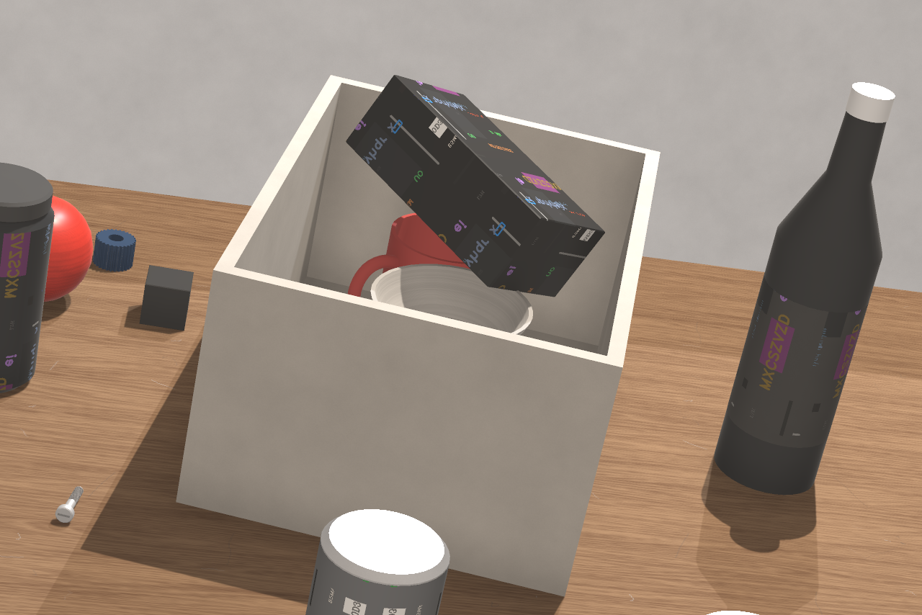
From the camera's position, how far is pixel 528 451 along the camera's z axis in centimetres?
142.6

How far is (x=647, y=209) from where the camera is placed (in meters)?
1.628

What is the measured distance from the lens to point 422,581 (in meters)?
1.253

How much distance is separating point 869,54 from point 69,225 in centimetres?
75.2

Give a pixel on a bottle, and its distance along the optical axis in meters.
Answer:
(808, 314), 1.580 meters

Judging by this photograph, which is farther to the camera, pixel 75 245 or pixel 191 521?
pixel 75 245

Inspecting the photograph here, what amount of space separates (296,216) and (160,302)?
0.401ft

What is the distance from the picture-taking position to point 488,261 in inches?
61.95

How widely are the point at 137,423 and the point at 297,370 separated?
183 mm

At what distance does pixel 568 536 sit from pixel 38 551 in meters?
0.333

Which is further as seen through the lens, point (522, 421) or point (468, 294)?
point (468, 294)

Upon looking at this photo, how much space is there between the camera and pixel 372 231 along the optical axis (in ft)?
5.856

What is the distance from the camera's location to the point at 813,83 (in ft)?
6.602

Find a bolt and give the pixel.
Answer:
(68, 508)

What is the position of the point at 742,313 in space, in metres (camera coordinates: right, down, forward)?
(0.237, 0.005, 1.914)

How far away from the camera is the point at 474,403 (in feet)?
4.651

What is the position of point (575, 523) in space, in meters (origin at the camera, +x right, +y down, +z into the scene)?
(0.073, 0.137, 1.443)

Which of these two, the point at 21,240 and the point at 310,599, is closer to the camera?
the point at 310,599

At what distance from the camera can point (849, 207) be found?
5.121 feet
